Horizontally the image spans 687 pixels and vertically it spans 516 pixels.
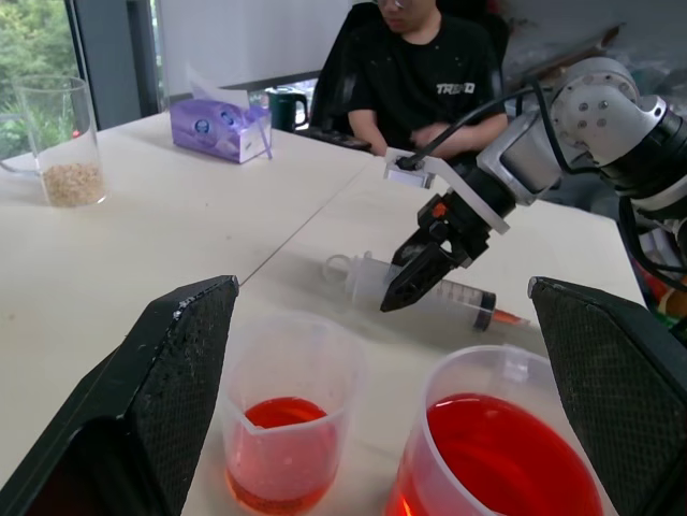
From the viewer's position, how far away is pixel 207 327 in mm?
81

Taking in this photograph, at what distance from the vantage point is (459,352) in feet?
0.710

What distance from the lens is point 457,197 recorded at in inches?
13.46

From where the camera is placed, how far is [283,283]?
1.329ft

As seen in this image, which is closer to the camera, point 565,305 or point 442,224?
point 565,305

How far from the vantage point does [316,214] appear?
0.537 m

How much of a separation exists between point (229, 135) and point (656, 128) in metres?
0.517

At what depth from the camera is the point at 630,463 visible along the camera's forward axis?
0.066 m

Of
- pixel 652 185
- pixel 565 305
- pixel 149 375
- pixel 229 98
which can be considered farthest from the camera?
pixel 229 98

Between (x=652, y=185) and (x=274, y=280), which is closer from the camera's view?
(x=652, y=185)

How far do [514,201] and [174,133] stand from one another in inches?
21.01

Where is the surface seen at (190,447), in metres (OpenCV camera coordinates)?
(-0.027, 0.033, 0.073)

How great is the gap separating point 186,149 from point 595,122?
0.561 m

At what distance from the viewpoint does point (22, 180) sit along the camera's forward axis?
51.3 cm

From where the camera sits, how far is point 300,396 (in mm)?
266

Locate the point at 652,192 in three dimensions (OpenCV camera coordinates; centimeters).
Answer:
(22.6, -5.0, 30.9)

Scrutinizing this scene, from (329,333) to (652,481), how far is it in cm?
21.7

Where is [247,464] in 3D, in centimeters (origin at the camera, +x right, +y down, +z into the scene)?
(-5.0, 10.5, 21.6)

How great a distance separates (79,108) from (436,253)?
397mm

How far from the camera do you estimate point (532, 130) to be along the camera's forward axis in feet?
1.032

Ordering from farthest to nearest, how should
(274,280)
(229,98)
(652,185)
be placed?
(229,98), (274,280), (652,185)
